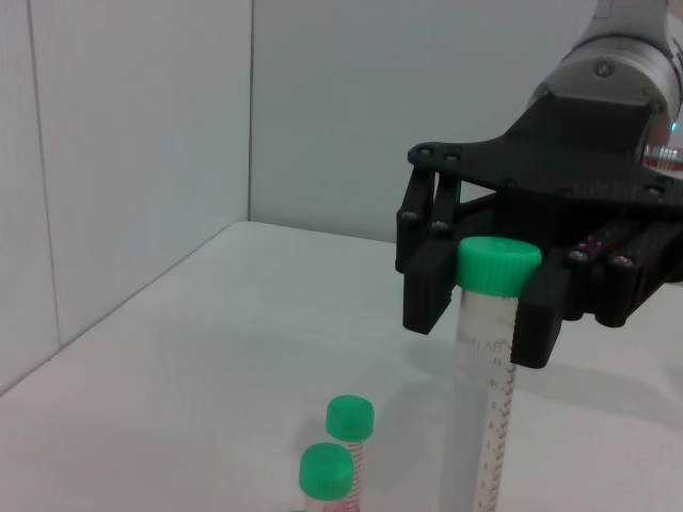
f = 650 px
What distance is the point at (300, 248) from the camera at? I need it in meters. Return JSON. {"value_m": 0.77}
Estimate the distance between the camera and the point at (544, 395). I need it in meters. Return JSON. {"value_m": 0.52}
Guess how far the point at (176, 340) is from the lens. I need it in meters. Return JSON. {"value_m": 0.54}
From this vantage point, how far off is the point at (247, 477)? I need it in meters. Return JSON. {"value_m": 0.40}
